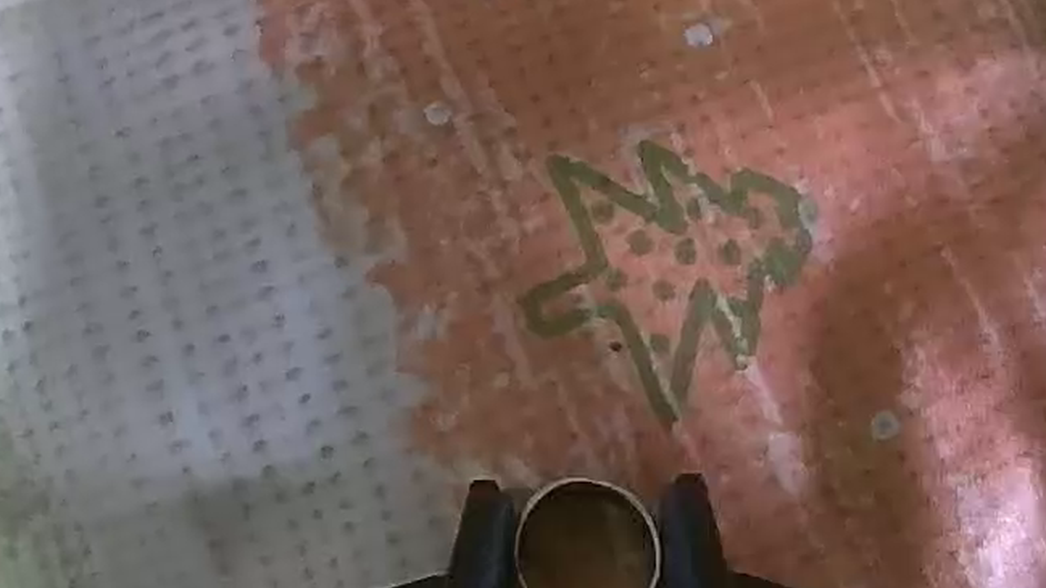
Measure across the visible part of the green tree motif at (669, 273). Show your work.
Actual span ≈ 3.0 cm
Edge pixels: (563, 215), (763, 325)
Span in the image = √((763 − 563)² + (325 − 215)²) = 228 px
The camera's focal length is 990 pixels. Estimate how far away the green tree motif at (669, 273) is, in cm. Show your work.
Distance from the camera = focal length × actual span ÷ span in the image = 990 × 3.0 ÷ 228 = 13.0 cm
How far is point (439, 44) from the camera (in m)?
0.14
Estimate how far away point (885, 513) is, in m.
0.12
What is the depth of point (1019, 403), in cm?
12.5
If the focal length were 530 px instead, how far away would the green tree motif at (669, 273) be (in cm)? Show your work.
Distance from the camera = focal length × actual span ÷ span in the image = 530 × 3.0 ÷ 228 = 7.0 cm
